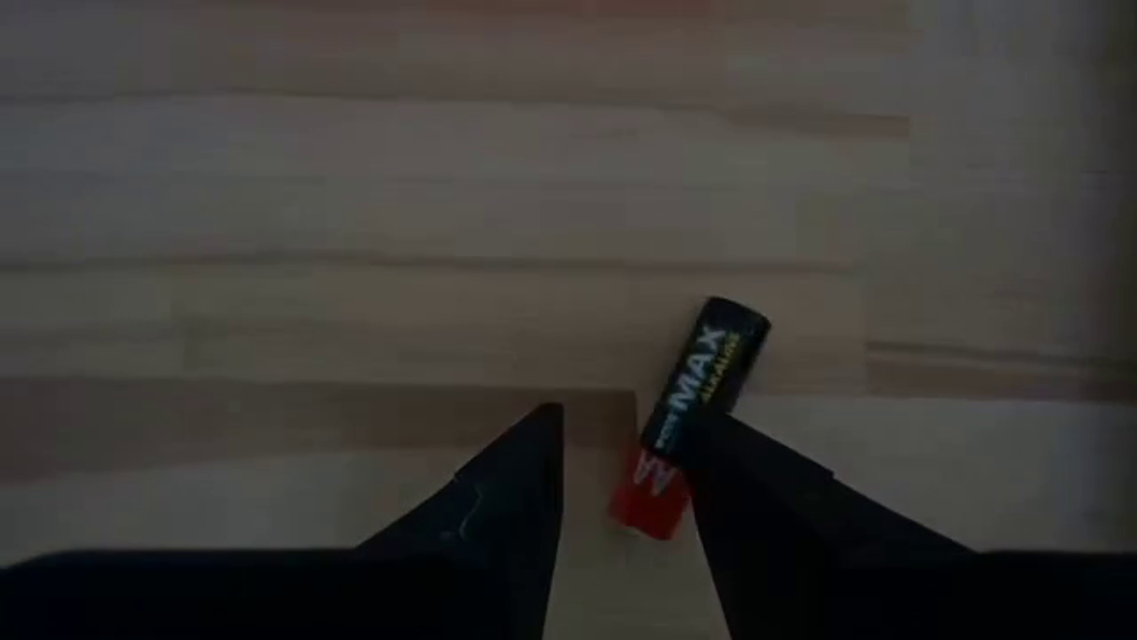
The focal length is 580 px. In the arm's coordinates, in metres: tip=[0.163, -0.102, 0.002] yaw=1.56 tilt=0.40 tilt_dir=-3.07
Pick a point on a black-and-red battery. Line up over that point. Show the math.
Black-and-red battery: at (709, 395)
Spot straight below the gripper: (625, 411)
Gap right in the picture ≈ 0.016 m
Gap up in the picture ≈ 0.004 m
Picture right, in the arm's axes = (cos(yaw), sin(yaw)) = (cos(1.56), sin(1.56)) = (0.011, 1.000)
Picture up, in the arm's axes = (-sin(yaw), cos(yaw)) = (-1.000, 0.011)
Move = gap right × picture right + gap up × picture up = 0.016 × (0.011, 1.000) + 0.004 × (-1.000, 0.011) = (-0.004, 0.016) m
New position = tip + move = (0.163, -0.102) + (-0.004, 0.016) = (0.159, -0.086) m
Length of the move = √((-0.004)² + 0.016²) = 0.016 m
Lined up already (within 0.02 m)? 0.016 < 0.02, so yes
